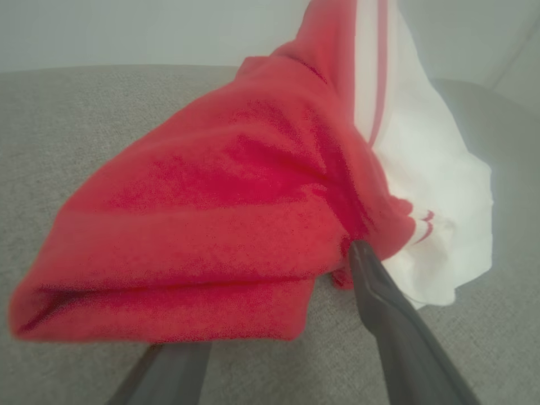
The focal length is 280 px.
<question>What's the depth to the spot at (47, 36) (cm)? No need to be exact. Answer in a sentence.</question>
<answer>Along the camera's viewing axis, the spot at (47, 36) is 36 cm out.</answer>
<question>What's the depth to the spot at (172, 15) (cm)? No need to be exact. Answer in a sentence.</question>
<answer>Along the camera's viewing axis, the spot at (172, 15) is 41 cm out.</answer>
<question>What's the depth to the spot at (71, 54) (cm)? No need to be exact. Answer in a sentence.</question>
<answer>Along the camera's viewing axis, the spot at (71, 54) is 37 cm out.</answer>
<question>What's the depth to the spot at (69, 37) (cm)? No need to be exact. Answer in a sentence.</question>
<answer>Along the camera's viewing axis, the spot at (69, 37) is 37 cm out.</answer>
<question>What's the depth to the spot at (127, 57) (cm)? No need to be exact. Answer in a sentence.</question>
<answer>Along the camera's viewing axis, the spot at (127, 57) is 41 cm out.</answer>
